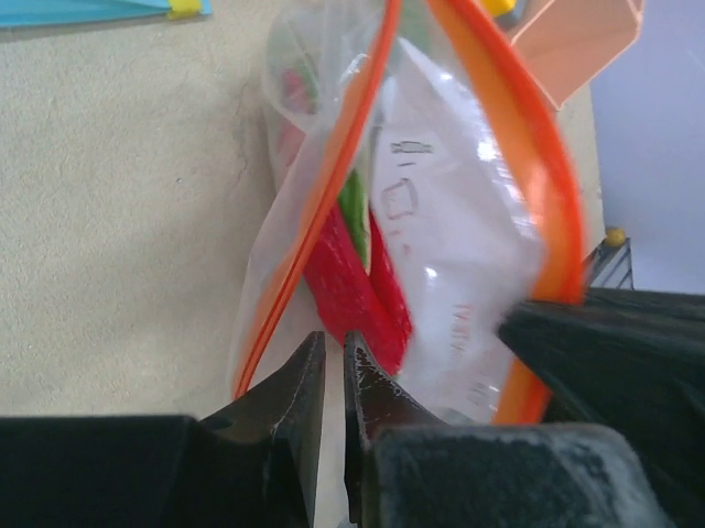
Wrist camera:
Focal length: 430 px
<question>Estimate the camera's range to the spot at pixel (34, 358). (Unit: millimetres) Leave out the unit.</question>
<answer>157</answer>
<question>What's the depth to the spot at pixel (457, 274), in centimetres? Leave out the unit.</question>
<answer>11.3</answer>
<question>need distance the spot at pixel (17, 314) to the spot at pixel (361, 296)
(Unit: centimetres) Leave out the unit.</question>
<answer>12.9</answer>
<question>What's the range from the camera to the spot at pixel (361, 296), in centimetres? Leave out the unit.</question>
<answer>18.4</answer>
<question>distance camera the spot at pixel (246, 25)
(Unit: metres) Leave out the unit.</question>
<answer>0.203</answer>
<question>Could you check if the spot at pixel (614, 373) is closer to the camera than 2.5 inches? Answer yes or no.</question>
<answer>No.</answer>
